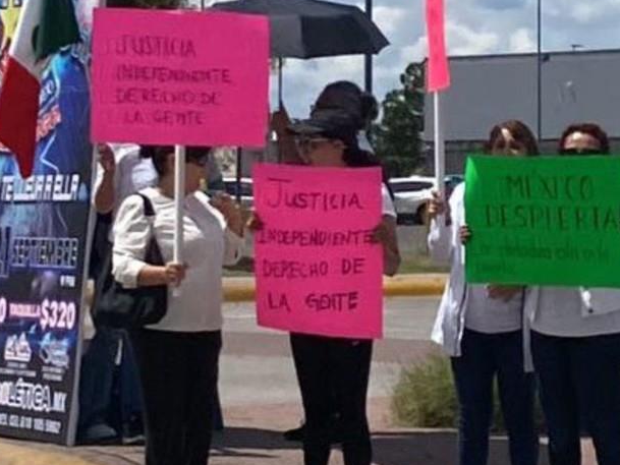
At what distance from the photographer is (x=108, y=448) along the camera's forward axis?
12.3m

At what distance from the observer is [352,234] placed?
10.6 m

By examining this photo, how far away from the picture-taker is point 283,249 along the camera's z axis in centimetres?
1074

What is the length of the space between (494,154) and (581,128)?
0.40 meters

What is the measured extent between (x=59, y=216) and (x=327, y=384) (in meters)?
2.35

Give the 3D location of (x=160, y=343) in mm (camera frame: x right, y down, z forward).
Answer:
(-644, 478, 10482)

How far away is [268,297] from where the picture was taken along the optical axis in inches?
422

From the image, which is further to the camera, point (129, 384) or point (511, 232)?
point (129, 384)

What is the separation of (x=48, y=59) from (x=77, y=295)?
1.23 meters

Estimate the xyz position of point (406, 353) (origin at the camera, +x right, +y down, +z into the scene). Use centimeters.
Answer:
(85, 106, 2130)

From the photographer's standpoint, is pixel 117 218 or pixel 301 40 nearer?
pixel 117 218

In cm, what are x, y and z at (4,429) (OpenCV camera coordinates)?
(-160, 103, 1275)

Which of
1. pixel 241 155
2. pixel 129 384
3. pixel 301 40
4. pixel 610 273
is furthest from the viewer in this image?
pixel 241 155

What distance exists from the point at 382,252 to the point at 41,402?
2.59 m

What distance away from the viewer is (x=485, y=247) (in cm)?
1035

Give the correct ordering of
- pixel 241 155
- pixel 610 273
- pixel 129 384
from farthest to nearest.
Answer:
pixel 241 155, pixel 129 384, pixel 610 273

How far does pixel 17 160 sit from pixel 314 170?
251cm

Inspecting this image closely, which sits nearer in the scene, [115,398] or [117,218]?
[117,218]

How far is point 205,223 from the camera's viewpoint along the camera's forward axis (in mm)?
10529

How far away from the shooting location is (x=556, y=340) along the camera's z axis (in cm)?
1037

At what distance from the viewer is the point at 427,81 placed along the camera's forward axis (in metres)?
10.8

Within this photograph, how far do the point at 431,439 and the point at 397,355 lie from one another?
7.83 metres

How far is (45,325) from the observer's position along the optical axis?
12.4 m
